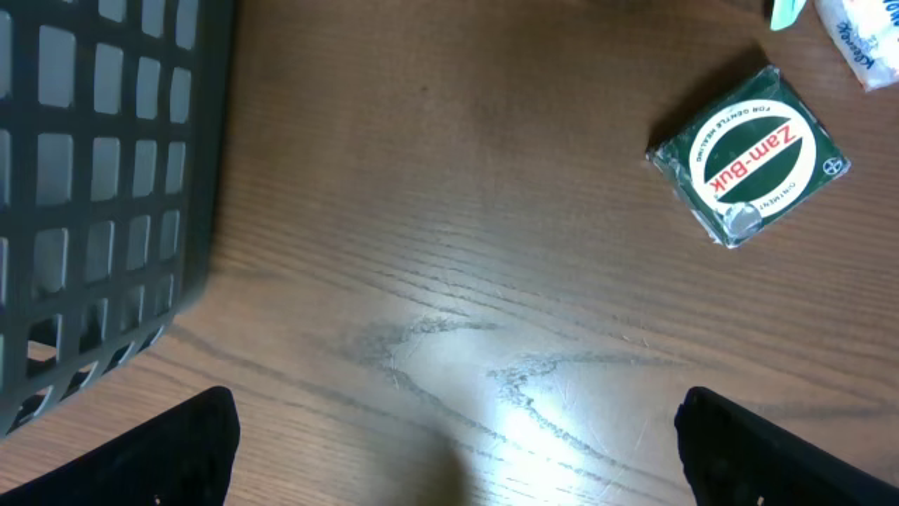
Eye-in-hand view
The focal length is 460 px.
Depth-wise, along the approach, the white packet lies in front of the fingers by 15.0 cm.
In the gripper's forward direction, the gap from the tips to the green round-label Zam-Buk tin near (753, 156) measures 14.3 cm.
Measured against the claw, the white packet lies right.
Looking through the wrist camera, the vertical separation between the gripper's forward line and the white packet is 6.5 cm up.
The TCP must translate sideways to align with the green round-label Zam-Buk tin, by 14.3 cm to the right.
